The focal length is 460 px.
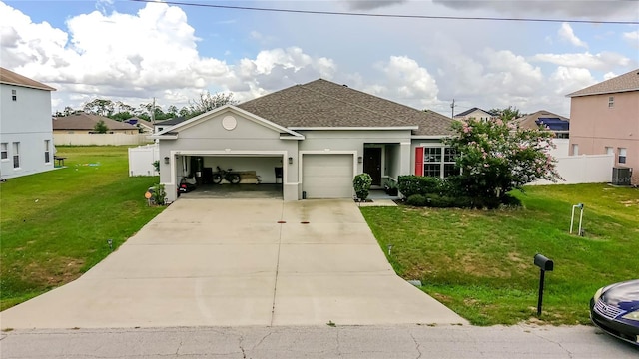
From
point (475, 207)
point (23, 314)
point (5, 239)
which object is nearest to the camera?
point (23, 314)

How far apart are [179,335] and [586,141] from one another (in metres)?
29.1

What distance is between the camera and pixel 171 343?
6.74 meters

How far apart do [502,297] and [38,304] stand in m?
9.04

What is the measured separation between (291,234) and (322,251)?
179cm

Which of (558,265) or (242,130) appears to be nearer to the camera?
(558,265)

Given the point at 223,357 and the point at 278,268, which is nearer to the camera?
the point at 223,357

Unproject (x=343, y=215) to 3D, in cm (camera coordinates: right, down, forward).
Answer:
(85, 127, 1588)

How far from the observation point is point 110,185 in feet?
72.4

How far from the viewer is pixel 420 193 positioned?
17.8 metres

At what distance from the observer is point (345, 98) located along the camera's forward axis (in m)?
22.6

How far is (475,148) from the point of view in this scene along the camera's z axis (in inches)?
656

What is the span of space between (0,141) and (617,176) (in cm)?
3285

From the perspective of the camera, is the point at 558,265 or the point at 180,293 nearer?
the point at 180,293

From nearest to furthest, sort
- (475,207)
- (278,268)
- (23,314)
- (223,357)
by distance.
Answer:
(223,357)
(23,314)
(278,268)
(475,207)

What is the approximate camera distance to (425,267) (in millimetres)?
11195

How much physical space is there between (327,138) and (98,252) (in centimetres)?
1002

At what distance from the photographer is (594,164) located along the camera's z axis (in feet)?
82.3

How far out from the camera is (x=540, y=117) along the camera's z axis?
61656 mm

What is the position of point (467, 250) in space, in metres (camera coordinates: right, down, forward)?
(3.99, 1.92, 12.27)

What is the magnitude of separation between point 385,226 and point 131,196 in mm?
10720

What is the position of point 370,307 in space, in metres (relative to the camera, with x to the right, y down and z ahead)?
(0.95, 2.37, 8.42)

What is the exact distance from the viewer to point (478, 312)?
318 inches
